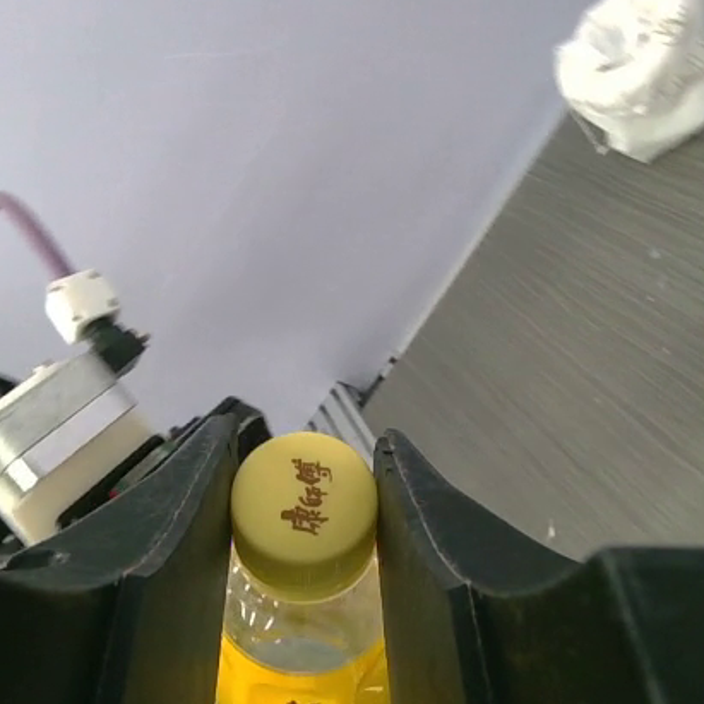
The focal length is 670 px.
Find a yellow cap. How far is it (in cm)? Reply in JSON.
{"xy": [305, 490], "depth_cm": 12.5}
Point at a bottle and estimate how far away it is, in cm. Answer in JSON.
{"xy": [302, 687], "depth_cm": 15.7}
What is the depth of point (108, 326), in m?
0.22
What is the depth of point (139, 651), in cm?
6.6
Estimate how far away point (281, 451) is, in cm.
13.0
